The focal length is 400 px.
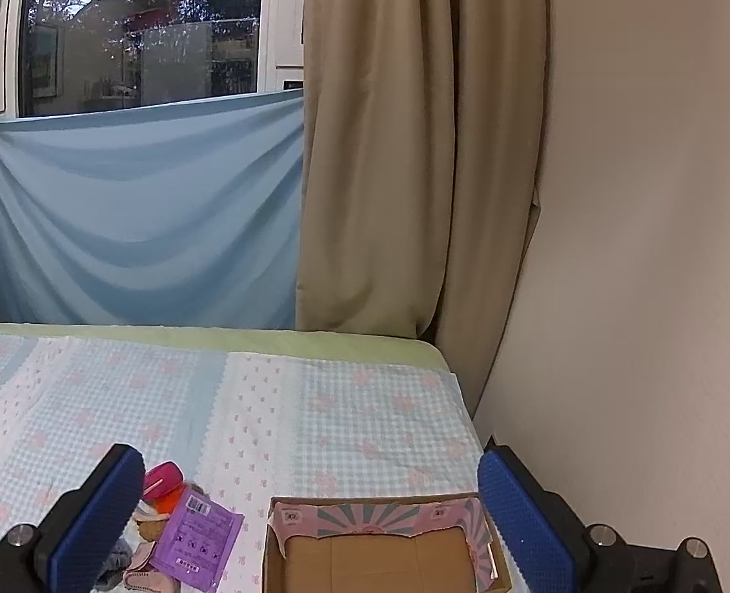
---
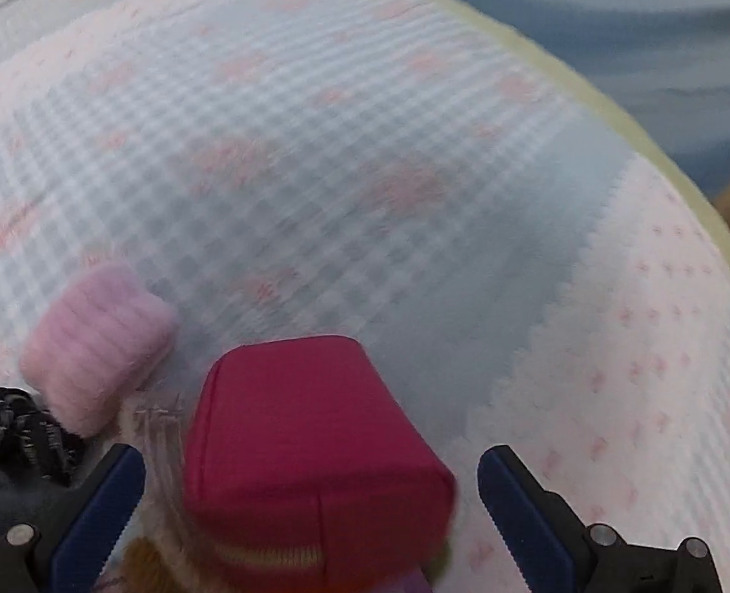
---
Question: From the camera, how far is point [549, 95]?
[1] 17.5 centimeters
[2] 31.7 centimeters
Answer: [2] 31.7 centimeters

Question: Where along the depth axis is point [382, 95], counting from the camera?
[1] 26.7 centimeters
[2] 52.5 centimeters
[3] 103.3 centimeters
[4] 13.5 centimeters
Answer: [1] 26.7 centimeters

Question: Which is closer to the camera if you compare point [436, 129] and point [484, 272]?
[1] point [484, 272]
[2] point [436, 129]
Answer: [1] point [484, 272]

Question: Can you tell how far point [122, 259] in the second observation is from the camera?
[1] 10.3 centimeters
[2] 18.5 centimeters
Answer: [2] 18.5 centimeters

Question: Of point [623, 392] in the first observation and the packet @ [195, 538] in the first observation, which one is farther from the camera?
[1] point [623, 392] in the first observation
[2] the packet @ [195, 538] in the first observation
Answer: [1] point [623, 392] in the first observation

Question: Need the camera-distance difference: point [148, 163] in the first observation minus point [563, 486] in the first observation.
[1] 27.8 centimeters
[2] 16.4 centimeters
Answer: [1] 27.8 centimeters

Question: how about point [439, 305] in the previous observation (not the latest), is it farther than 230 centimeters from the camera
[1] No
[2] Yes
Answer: [1] No

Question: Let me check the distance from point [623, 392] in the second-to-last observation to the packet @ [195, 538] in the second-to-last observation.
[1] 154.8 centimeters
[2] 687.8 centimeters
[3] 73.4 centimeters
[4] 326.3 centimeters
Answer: [3] 73.4 centimeters

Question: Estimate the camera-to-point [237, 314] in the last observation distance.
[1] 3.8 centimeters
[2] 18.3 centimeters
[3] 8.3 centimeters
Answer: [2] 18.3 centimeters

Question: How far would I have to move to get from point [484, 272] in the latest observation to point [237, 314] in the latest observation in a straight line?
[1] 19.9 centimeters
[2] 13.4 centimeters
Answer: [2] 13.4 centimeters

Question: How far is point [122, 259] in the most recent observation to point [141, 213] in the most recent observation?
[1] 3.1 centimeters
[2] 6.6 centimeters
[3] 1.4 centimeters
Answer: [1] 3.1 centimeters

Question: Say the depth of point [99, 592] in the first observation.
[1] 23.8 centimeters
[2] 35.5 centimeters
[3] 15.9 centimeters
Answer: [2] 35.5 centimeters

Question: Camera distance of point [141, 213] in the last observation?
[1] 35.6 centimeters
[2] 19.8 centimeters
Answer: [2] 19.8 centimeters

